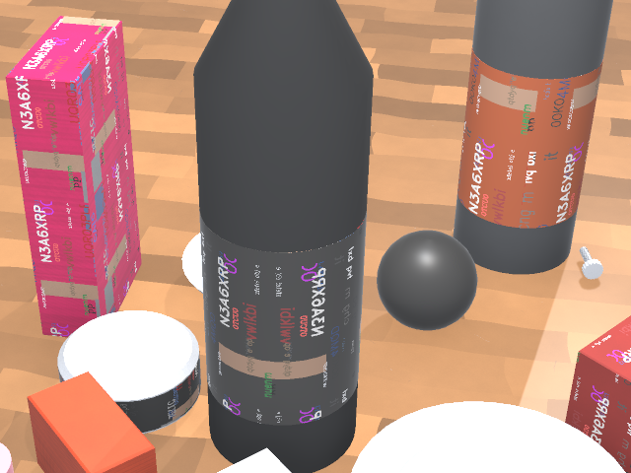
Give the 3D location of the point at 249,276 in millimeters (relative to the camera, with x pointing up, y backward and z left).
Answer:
(-20, -571, 33)

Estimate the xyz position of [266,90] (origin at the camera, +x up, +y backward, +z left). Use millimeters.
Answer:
(67, -517, 22)

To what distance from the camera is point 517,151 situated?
0.764m

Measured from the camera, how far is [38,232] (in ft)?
2.305

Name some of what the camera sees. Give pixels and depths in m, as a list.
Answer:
- box [77,170]: 0.673 m
- bolt [591,265]: 0.807 m

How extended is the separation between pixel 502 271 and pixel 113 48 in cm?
31.8

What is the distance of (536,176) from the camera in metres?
0.773

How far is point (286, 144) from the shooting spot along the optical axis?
527 millimetres

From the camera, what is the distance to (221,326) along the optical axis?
60.3 cm

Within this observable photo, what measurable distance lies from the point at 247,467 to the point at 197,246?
0.781 feet

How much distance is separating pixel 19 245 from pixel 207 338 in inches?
10.56

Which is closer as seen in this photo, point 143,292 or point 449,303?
point 449,303

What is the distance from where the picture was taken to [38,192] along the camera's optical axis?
68.6 centimetres

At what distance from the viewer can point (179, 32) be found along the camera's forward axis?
1172mm

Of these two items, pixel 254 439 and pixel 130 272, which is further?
pixel 130 272

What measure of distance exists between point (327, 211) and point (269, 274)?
1.76 inches

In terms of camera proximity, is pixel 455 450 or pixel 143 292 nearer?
pixel 455 450

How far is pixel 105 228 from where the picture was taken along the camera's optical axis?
0.723m
